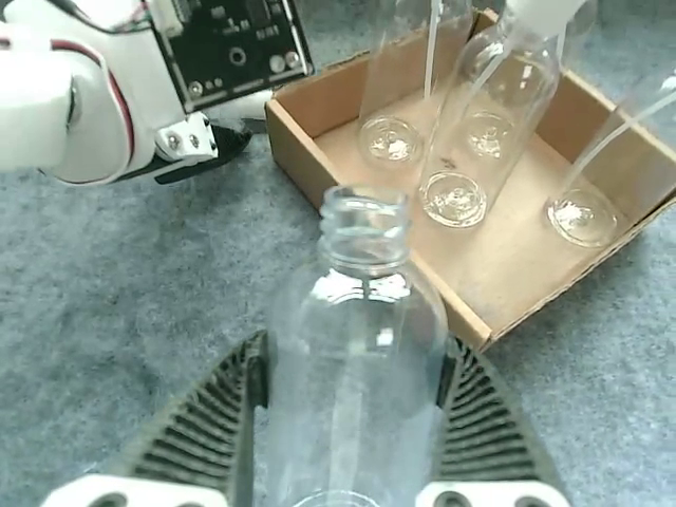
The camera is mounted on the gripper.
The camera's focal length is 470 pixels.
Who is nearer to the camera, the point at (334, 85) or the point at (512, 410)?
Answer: point at (512, 410)
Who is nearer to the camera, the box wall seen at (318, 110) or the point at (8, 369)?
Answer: point at (8, 369)
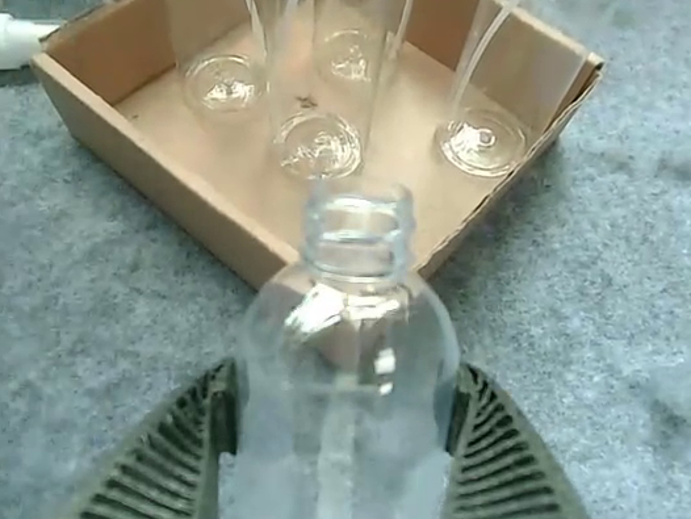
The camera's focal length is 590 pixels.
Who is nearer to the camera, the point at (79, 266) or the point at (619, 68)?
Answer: point at (79, 266)
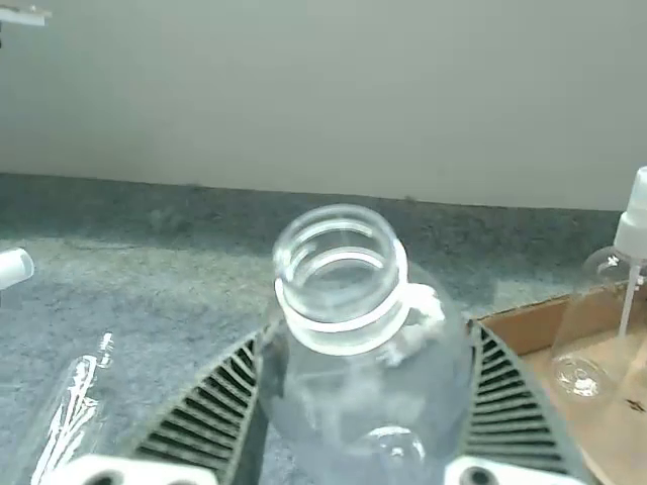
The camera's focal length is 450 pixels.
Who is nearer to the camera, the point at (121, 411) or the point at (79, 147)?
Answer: point at (121, 411)
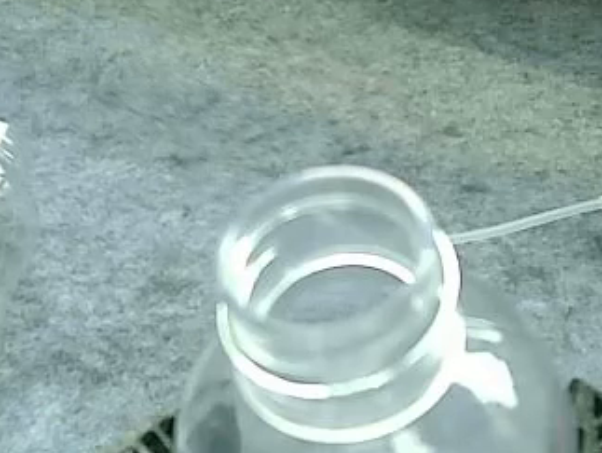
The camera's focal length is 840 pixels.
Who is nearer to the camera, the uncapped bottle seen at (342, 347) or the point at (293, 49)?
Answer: uncapped bottle seen at (342, 347)
